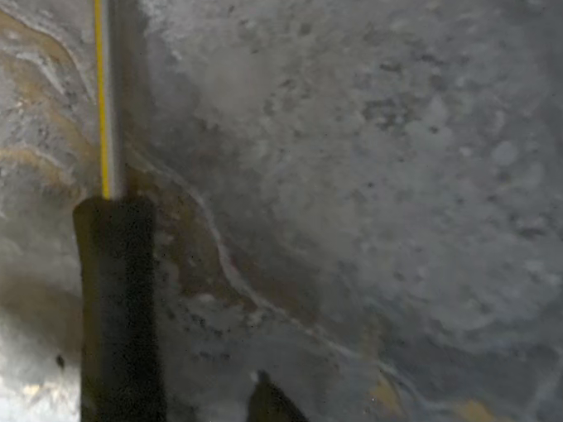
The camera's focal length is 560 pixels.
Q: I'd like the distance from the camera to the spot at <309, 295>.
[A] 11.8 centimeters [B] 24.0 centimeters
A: A
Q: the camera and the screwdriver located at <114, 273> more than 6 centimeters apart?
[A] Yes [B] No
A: A
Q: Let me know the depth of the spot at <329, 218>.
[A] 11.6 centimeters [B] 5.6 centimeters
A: A
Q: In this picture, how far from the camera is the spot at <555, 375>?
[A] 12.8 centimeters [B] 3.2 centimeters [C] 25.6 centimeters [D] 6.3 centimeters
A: A
